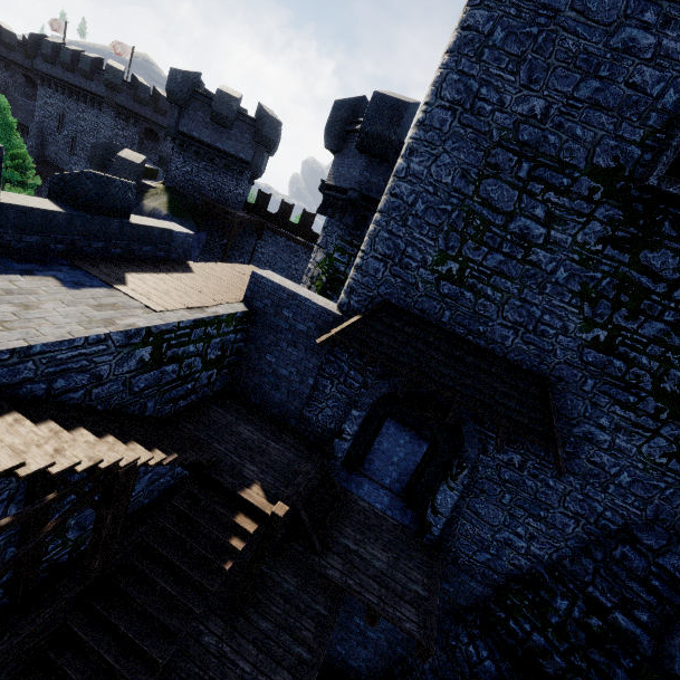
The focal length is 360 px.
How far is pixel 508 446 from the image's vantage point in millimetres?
9016

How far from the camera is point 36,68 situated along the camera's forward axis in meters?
35.2

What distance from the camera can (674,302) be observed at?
750cm

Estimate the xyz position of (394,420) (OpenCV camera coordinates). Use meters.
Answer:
(2.46, 3.64, 16.10)

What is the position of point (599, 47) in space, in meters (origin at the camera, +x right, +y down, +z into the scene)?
(5.10, -5.76, 7.23)

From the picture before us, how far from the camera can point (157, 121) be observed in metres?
38.3

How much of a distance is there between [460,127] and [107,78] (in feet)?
127

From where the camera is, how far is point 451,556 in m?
10.0

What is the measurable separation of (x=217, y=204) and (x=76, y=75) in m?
25.8

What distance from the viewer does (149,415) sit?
8288 mm

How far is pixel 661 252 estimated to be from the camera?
7437 mm

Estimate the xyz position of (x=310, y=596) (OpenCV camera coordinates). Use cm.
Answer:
(-79, 701, 961)

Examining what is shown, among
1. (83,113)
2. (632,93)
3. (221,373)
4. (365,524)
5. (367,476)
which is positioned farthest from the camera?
(83,113)

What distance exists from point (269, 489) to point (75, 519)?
419 centimetres

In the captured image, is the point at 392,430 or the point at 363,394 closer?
the point at 363,394

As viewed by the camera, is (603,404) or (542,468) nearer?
(603,404)

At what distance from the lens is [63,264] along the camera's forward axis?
803 centimetres

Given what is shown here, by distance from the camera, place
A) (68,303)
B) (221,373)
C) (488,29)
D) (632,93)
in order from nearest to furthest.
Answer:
(68,303), (632,93), (488,29), (221,373)

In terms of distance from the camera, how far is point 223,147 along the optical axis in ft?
77.0

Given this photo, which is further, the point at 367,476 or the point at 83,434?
the point at 367,476

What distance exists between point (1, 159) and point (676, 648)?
1618 centimetres

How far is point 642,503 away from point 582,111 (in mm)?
8727

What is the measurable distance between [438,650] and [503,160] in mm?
13044
